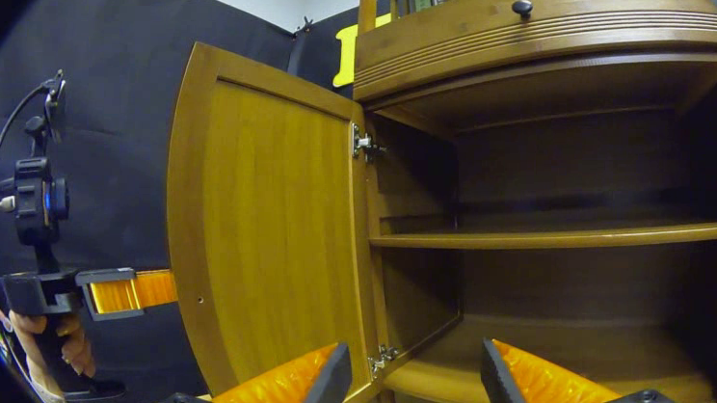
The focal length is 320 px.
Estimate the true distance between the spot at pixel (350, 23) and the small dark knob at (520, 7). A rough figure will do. 88 cm
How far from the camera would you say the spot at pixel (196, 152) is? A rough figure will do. 24 cm
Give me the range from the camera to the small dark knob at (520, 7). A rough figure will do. 25 cm
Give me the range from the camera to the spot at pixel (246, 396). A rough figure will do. 9 cm
